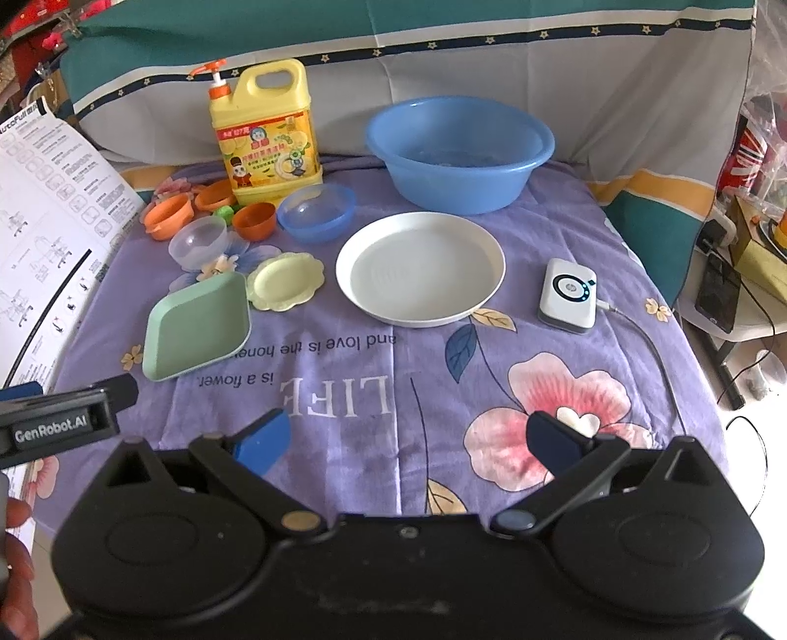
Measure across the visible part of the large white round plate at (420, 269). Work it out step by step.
Actual size ~ 18.8 cm
Edges: (335, 270), (505, 270)
Apparent size = 505 - 335 = 170 px
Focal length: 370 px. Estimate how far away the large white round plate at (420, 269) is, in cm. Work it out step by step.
Depth = focal length * actual size / apparent size = 370 * 18.8 / 170 = 40.9 cm
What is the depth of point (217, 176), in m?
0.57
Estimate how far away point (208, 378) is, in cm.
32.8
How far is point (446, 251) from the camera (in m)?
0.43
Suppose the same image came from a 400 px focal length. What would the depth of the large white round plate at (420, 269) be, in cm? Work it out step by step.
Depth = focal length * actual size / apparent size = 400 * 18.8 / 170 = 44.2 cm
